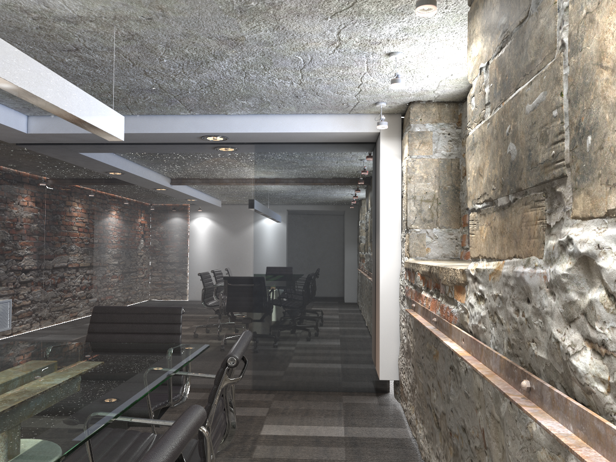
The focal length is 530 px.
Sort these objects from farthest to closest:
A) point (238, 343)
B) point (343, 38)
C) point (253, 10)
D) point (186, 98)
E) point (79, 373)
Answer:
1. point (186, 98)
2. point (343, 38)
3. point (253, 10)
4. point (79, 373)
5. point (238, 343)

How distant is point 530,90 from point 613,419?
0.79m

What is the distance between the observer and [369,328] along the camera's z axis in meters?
4.28

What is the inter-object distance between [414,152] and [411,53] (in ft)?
3.18

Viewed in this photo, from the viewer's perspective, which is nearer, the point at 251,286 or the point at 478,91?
the point at 478,91

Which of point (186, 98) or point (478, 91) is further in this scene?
point (186, 98)

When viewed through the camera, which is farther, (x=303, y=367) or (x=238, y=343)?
(x=303, y=367)

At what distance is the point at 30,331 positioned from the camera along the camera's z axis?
175 inches

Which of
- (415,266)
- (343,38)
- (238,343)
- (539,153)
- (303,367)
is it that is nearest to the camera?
(539,153)

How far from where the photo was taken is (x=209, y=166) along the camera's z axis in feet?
14.5

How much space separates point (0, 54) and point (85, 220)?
3.10 meters

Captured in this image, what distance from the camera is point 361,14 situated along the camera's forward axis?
7.52ft

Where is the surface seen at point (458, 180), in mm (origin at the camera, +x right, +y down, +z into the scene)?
(1010, -341, 3576)

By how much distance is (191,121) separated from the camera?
4026 mm

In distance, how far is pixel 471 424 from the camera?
186cm

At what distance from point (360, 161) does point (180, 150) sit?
1489 millimetres

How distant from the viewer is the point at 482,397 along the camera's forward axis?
68.3 inches

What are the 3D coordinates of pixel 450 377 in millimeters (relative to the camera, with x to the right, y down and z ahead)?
(585, 602, 2193)

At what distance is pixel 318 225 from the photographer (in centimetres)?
433

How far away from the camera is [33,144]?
4508 mm

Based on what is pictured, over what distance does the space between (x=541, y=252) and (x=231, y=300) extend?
3366 millimetres

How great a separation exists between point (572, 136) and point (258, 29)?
68.0 inches

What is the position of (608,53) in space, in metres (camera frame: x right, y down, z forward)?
(0.54, -0.32, 0.95)
